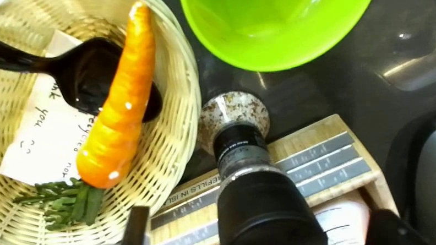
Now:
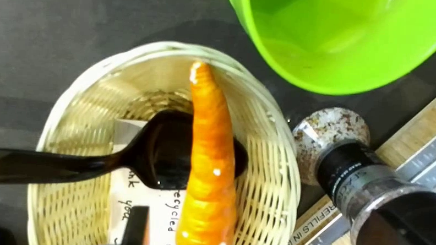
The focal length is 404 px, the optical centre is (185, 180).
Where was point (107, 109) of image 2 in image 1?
[49, 16]
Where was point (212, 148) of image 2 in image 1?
[130, 83]
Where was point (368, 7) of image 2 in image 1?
[288, 13]
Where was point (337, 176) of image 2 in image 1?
[226, 146]
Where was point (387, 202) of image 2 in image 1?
[251, 173]
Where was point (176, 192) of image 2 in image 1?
[91, 118]
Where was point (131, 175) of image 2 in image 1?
[55, 87]
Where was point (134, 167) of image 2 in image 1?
[59, 78]
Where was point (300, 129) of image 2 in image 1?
[215, 101]
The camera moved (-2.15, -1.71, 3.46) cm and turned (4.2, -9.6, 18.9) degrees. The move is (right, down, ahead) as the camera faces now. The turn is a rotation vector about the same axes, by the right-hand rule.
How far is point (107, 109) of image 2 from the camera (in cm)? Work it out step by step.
Match in image 1: (49, 16)
Lens distortion: small
Corrected for the turn = (49, 16) rotated by (-4.2, 9.6, -18.9) degrees = (85, 94)
Shift in x = 85 - 107 = -22 px
Pixels from centre = 85 - 185 = -100 px
Depth = (focal length * move right - pixels from centre * move ahead) / shift = (404 * (-2.15) - (-100) * 3.46) / (-22) = (-868.6 - (-346)) / (-22) = -522.6 / (-22) = 23.8 cm
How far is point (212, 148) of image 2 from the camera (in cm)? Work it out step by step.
Match in image 1: (130, 83)
Lens distortion: small
Corrected for the turn = (130, 83) rotated by (-4.2, 9.6, -18.9) degrees = (174, 126)
Shift in x = 174 - 212 = -38 px
Pixels from centre = 174 - 185 = -11 px
Depth = (focal length * move right - pixels from centre * move ahead) / shift = (404 * (-2.15) - (-11) * 3.46) / (-38) = (-868.6 - (-38.06)) / (-38) = -830.54 / (-38) = 21.9 cm
